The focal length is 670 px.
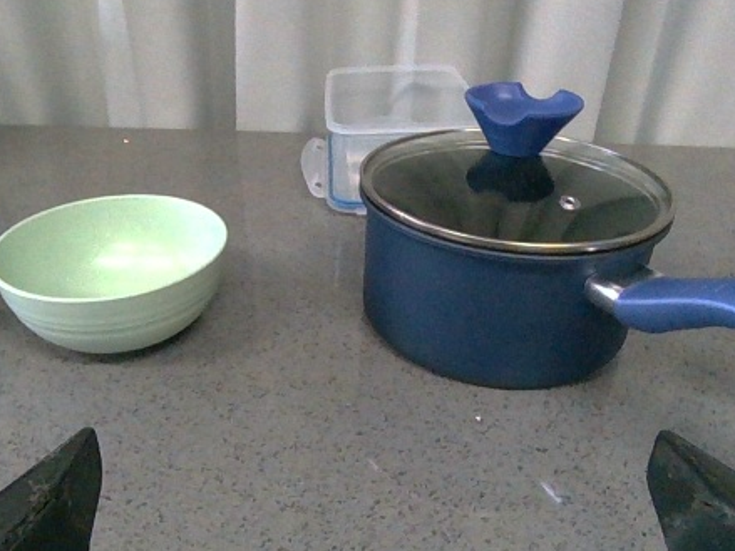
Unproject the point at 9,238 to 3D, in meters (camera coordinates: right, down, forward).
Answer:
(-0.210, -0.022, 0.373)

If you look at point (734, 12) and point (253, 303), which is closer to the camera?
point (253, 303)

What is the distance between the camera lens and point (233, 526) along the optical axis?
27.0 cm

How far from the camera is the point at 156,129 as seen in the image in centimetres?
74.5

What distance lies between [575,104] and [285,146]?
1.325ft

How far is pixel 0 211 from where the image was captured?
0.54m

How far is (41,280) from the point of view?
382 millimetres

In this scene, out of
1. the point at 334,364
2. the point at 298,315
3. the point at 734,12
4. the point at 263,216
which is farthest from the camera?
the point at 734,12

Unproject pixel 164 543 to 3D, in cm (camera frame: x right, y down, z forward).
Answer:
(-8.2, 10.9, 26.0)

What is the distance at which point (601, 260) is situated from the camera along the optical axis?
32.0 cm

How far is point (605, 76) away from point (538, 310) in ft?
1.56

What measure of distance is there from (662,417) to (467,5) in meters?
0.48

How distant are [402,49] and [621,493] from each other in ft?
1.73

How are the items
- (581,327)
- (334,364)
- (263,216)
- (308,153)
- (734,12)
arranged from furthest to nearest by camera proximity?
(734,12) > (308,153) > (263,216) > (334,364) > (581,327)

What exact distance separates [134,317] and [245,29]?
17.81 inches

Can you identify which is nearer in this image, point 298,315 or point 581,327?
point 581,327

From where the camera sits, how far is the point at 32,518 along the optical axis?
0.07 meters

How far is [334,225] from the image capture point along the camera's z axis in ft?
1.76

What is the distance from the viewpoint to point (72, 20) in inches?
27.60

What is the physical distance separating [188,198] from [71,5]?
0.30m

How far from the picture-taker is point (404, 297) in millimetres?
359

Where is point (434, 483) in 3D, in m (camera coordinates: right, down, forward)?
(0.029, 0.093, 0.298)

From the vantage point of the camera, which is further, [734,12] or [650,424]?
[734,12]
